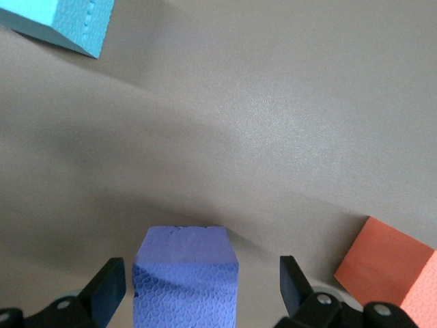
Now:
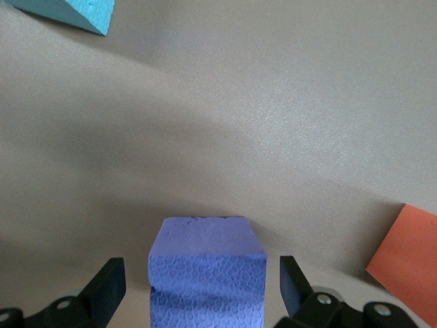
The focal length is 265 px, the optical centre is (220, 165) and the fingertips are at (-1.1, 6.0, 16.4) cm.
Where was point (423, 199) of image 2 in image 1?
[385, 213]
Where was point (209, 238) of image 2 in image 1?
[189, 247]
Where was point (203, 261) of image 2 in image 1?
[182, 269]
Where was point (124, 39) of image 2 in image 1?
[115, 61]
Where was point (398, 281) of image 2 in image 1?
[361, 287]
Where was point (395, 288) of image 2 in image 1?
[357, 292]
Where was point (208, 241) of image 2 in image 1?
[188, 250]
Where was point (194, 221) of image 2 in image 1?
[177, 230]
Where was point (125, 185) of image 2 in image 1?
[117, 182]
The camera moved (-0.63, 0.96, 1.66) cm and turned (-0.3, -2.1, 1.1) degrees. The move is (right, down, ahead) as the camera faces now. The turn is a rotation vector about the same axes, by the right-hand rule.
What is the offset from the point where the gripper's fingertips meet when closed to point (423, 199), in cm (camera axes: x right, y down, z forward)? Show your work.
Match in image 1: (385, 213)
Lens distortion: small
With the camera's turn undone = (385, 213) rotated by (0.3, 2.1, -1.1) degrees = (400, 209)
Parallax in x = 400 − 423 = -23 px
Pixels from centre = 400 − 220 = 180 px
Depth = (focal length × move right − pixels from centre × move ahead) ÷ parallax = (265 × (-0.63) − 180 × 1.66) ÷ (-23) = (-166.95 − 298.8) ÷ (-23) = -465.75 ÷ (-23) = 20.2 cm
Right of the camera ≈ 15.7 cm
Down from the camera ≈ 2.7 cm
From the fingertips = (right, down, depth) − fingertips = (15.7, 2.7, 20.2) − (-1.1, 6.0, 16.4) = (16.8, -3.3, 3.8) cm
Would closing now pinch that exact spot? no
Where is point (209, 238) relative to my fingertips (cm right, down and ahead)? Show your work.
Match in image 1: (189, 247)
Lens distortion: small
With the camera's turn undone = (189, 247) rotated by (0.3, 2.1, -1.1) degrees = (200, 246)
Parallax in x = 200 − 209 = -9 px, too small to triangulate
Estimated depth ≈ 15.1 cm
Right of the camera = (x − centre x) × depth ÷ focal length = (209 − 220) × 15.1 ÷ 265 = -0.6 cm
Down from the camera = (y − centre y) × depth ÷ focal length = (238 − 165) × 15.1 ÷ 265 = 4.2 cm
From the fingertips = (right, down, depth) − fingertips = (-0.6, 4.2, 15.1) − (-1.1, 6.0, 16.4) = (0.5, -1.8, -1.3) cm
Would closing now pinch that exact spot? no
